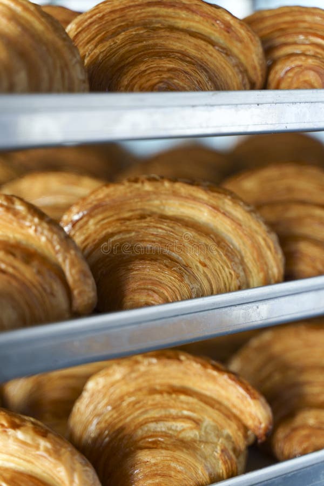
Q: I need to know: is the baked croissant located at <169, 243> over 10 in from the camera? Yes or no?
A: yes
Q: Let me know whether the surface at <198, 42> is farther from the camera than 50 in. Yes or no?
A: no
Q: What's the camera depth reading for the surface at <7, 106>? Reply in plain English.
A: 16.7 in.
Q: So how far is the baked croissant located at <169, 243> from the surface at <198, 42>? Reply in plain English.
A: Best guess: 4.8 in.
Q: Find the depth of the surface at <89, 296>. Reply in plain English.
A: Its depth is about 19.1 in.
